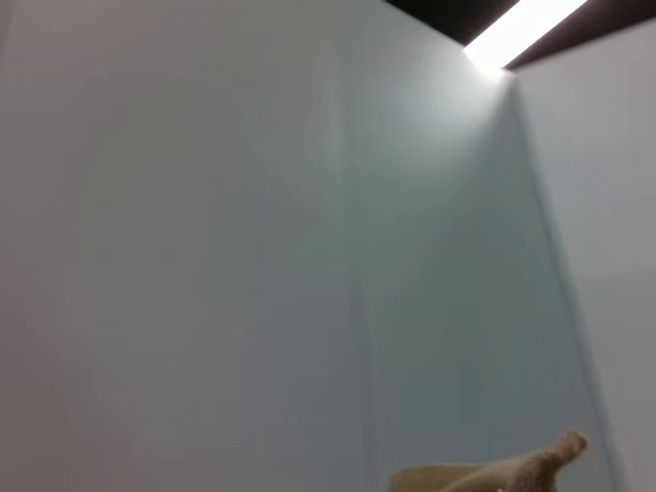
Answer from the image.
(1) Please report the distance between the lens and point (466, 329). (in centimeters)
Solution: About 71.9 cm
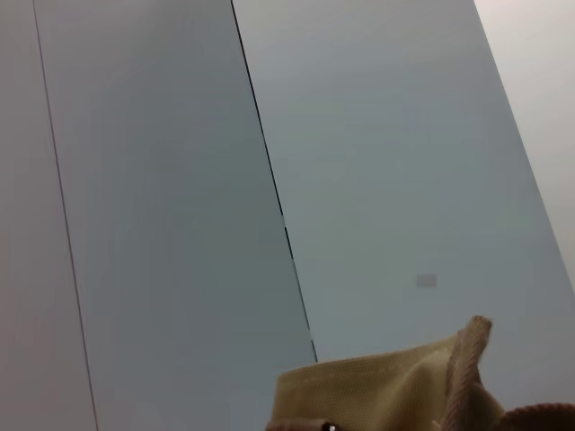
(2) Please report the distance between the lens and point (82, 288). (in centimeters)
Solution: About 53.4 cm
